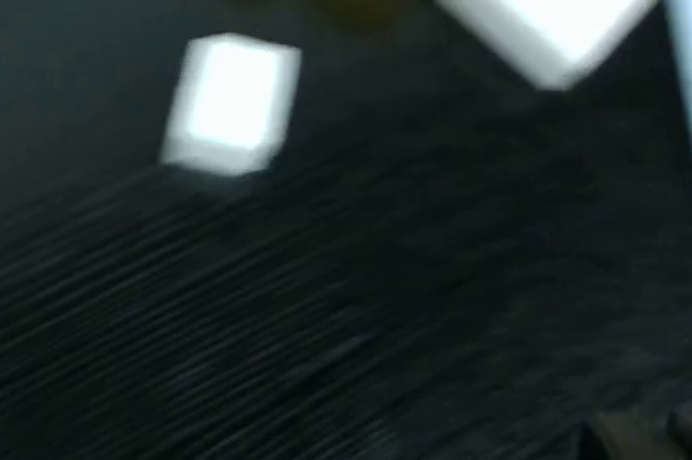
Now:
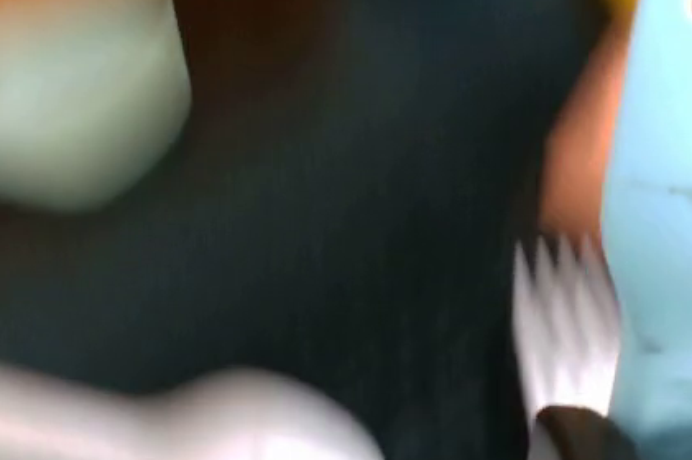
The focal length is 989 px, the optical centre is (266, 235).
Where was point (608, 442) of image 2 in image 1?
on the gripper
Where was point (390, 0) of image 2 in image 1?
out of view
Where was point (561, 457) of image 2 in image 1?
on the gripper
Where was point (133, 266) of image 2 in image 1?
out of view
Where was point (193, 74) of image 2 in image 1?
out of view
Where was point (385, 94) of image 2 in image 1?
out of view
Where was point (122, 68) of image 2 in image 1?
out of view
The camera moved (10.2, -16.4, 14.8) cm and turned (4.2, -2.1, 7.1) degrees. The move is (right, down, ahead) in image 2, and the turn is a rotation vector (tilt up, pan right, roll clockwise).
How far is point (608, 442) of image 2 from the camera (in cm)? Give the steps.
Same point in image 1: it moves with the camera, so can't triangulate
Depth by eye ~ 10.1 cm
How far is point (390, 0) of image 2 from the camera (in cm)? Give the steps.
Same point in image 1: out of view, so can't triangulate
Depth by eye ~ 25.3 cm
